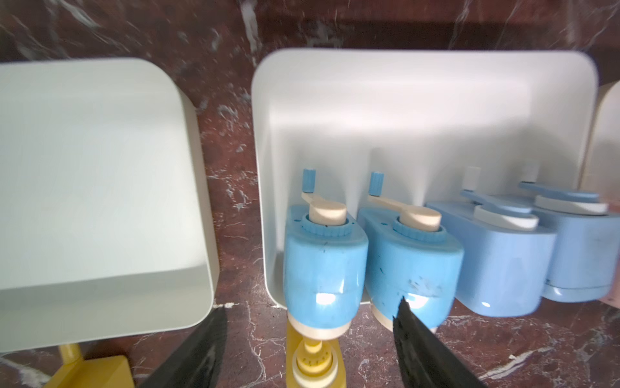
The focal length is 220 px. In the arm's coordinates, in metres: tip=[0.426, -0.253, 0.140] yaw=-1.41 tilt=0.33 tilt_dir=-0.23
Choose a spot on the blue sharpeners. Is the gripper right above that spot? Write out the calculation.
Blue sharpeners: pixel (323, 265)
Going straight down, the gripper lands at: (302, 273)
Error right in the picture ≈ 0.012 m
Error up in the picture ≈ 0.006 m
Picture right, in the arm's axes = (cos(yaw), sin(yaw)) = (cos(-1.41), sin(-1.41)) = (0.160, -0.987)
Picture up, in the arm's axes = (-sin(yaw), cos(yaw)) = (0.987, 0.160)
Move = error right × picture right + error up × picture up = 0.012 × (0.160, -0.987) + 0.006 × (0.987, 0.160) = (0.008, -0.011) m
Target = tip + move = (0.426, -0.253) + (0.008, -0.011) = (0.434, -0.264) m
Distance to move = √(0.008² + (-0.011)²) = 0.014 m
Lined up (within 0.02 m)? 0.014 < 0.02, so yes
